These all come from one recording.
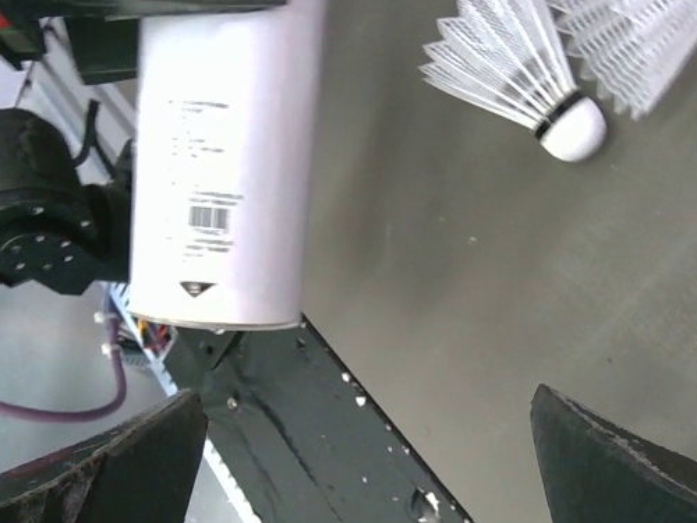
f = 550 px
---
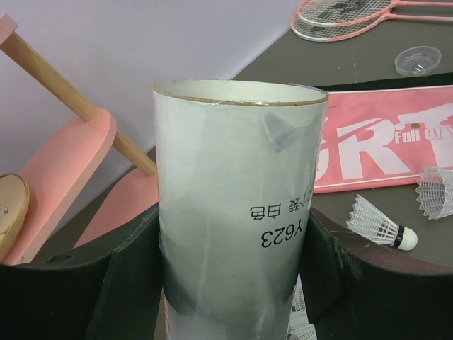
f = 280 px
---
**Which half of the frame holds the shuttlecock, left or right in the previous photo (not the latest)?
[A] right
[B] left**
[A]

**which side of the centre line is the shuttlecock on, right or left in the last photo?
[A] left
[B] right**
[B]

